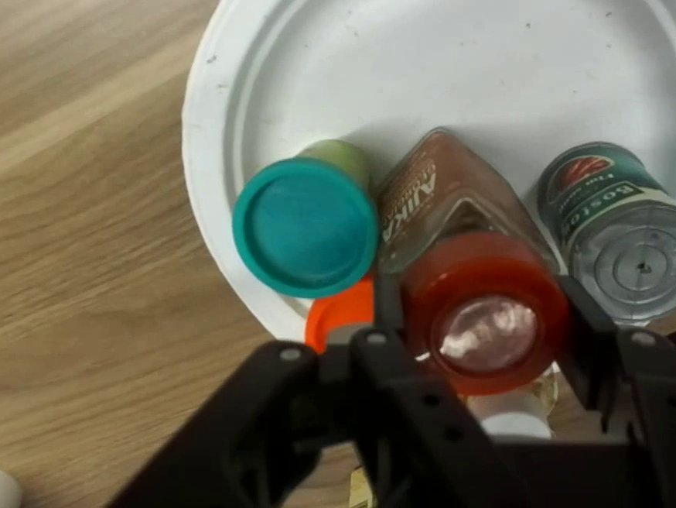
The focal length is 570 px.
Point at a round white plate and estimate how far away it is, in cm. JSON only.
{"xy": [544, 49], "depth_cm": 21.6}
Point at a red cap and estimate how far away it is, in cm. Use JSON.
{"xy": [482, 293], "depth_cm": 14.2}
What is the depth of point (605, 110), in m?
0.226
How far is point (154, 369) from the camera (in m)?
0.302
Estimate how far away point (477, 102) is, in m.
0.227
